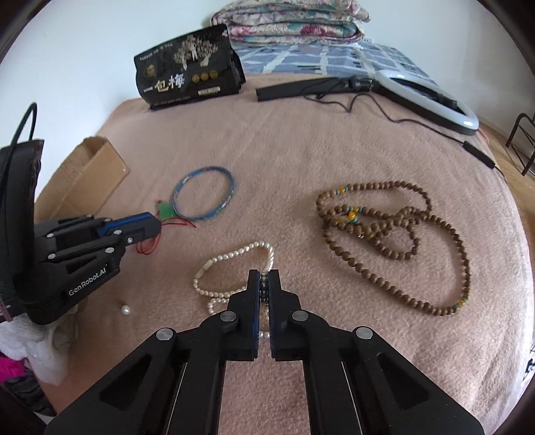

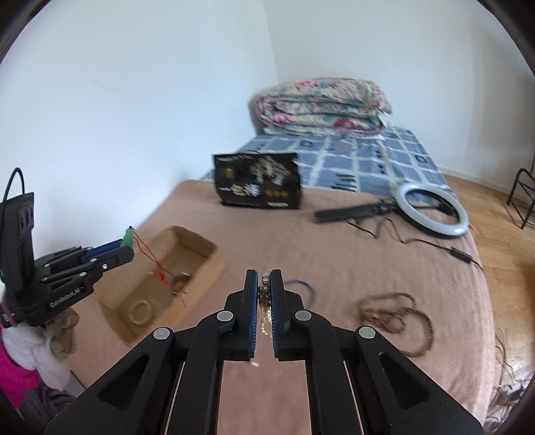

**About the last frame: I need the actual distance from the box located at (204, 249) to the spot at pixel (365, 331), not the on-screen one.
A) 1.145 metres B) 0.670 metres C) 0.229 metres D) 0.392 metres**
D)

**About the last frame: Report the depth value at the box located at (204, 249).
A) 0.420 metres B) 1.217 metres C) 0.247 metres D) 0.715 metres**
A)

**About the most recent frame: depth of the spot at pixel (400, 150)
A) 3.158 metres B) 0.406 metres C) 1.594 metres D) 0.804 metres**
D)

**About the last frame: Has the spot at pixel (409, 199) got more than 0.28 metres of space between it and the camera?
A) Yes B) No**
A)

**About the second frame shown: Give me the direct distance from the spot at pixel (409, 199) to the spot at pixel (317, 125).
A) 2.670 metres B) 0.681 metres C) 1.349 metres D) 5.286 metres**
B)

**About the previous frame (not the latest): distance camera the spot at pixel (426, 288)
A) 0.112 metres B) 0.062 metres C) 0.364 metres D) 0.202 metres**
A)

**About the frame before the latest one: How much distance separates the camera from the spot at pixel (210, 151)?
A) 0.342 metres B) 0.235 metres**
B)

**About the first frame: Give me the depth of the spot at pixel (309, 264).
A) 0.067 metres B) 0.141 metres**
B)

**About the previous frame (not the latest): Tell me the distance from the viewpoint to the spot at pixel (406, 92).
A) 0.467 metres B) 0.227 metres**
B)

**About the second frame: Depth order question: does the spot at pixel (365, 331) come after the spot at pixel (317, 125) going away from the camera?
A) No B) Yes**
A)

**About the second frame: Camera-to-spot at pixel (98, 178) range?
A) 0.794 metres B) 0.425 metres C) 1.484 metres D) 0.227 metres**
B)

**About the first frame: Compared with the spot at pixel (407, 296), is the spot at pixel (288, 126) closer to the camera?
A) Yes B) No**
B)

